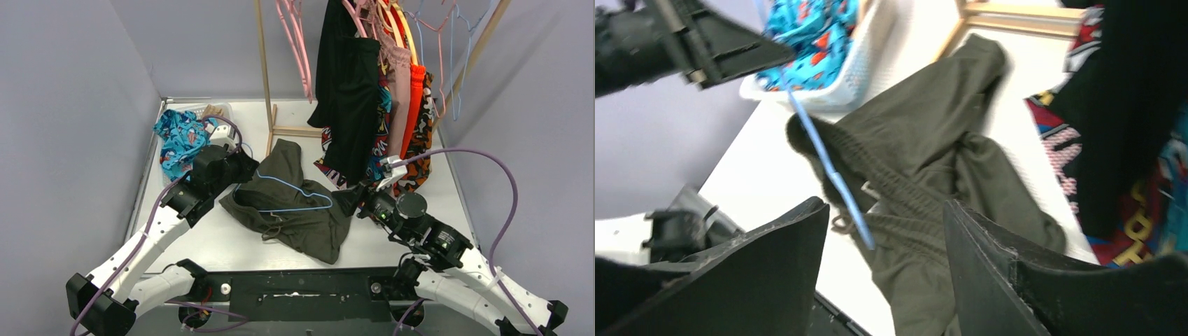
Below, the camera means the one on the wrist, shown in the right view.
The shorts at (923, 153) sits twenty-eight centimetres from the gripper's fingertips.
